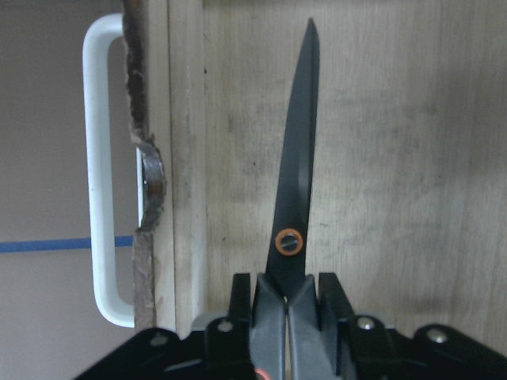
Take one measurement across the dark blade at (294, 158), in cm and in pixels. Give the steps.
Physical size ≈ 1.1 cm
Opposite edges: (282, 157), (312, 160)
Size in pixels = √((312 − 282)² + (160 − 157)²) = 30 px
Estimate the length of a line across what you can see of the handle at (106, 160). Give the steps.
Physical size ≈ 15.8 cm
Opposite edges: (101, 17), (113, 323)
Size in pixels = √((113 − 101)² + (323 − 17)²) = 306 px
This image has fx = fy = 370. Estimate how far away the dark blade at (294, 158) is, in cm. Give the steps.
Depth = focal length × physical size / size in pixels = 370 × 1.1 / 30 = 13.6 cm
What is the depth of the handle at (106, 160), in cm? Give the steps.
Depth = focal length × physical size / size in pixels = 370 × 15.8 / 306 = 19.1 cm
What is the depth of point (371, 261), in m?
0.223
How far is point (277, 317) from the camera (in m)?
0.133
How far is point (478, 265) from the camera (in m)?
0.223
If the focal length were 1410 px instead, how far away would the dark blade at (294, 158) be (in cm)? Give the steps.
Depth = focal length × physical size / size in pixels = 1410 × 1.1 / 30 = 51.7 cm
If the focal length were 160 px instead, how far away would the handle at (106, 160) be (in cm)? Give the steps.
Depth = focal length × physical size / size in pixels = 160 × 15.8 / 306 = 8.3 cm
